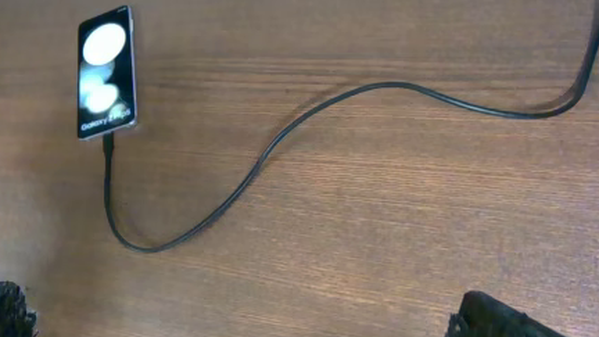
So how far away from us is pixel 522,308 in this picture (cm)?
Close to 32.4 centimetres.

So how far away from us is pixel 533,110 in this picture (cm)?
Close to 37.0 centimetres.

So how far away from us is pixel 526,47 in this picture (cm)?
Close to 38.9 centimetres.

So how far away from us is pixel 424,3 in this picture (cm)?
Close to 42.5 centimetres.

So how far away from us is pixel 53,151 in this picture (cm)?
Close to 45.9 centimetres.

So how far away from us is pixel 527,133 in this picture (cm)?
Close to 36.4 centimetres.

